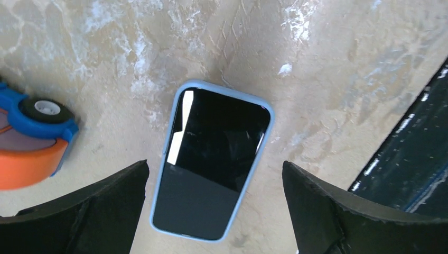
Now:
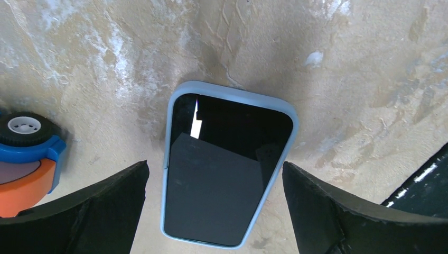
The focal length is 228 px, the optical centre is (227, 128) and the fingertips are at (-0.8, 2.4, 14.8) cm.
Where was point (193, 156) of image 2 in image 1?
[190, 142]
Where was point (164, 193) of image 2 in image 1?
[158, 182]
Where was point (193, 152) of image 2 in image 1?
[190, 139]
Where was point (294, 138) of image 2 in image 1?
[270, 132]
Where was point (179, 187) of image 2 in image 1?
[173, 173]
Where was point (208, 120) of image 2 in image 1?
[205, 111]
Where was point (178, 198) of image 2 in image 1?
[171, 185]
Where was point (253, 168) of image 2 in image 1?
[237, 156]
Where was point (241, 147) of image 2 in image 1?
[230, 136]
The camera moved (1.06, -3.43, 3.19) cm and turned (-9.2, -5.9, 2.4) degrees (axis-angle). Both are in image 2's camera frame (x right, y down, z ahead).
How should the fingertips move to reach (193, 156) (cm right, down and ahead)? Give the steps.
In image 1: (190, 142)
Lens distortion: small
Without the rotation = (190, 142) rotated by (9.2, 5.9, -2.4) degrees = (214, 106)
Shift in y = 106 - 156 = -50 px
Pixels from centre = 106 - 128 = -22 px
Depth = (focal length * move down - pixels from centre * move ahead) / shift = (228 * (-3.43) - (-22) * 3.19) / (-50) = (-782.04 - (-70.18)) / (-50) = -711.86 / (-50) = 14.2 cm
Right of the camera = (x - centre x) * depth / focal length = (193 - 227) * 14.2 / 228 = -2.1 cm
Down from the camera = (y - centre y) * depth / focal length = (156 - 128) * 14.2 / 228 = 1.7 cm
Offset = (right, down, depth) - fingertips = (-2.1, 1.7, 14.2) - (-0.8, 2.4, 14.8) = (-1.3, -0.7, -0.6) cm
Would closing now pinch that exact spot? yes
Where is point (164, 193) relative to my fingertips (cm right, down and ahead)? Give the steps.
In image 1: (158, 182)
Lens distortion: small
Without the rotation = (158, 182) rotated by (9.2, 5.9, -2.4) degrees = (186, 146)
Shift in y = 146 - 193 = -47 px
Pixels from centre = 146 - 128 = 18 px
Depth = (focal length * move down - pixels from centre * move ahead) / shift = (228 * (-3.43) - 18 * 3.19) / (-47) = (-782.04 - 57.42) / (-47) = -839.46 / (-47) = 17.9 cm
Right of the camera = (x - centre x) * depth / focal length = (164 - 227) * 17.9 / 228 = -4.9 cm
Down from the camera = (y - centre y) * depth / focal length = (193 - 128) * 17.9 / 228 = 5.1 cm
Offset = (right, down, depth) - fingertips = (-4.9, 5.1, 17.9) - (-0.8, 2.4, 14.8) = (-4.1, 2.7, 3.1) cm
Would closing now pinch that exact spot? no
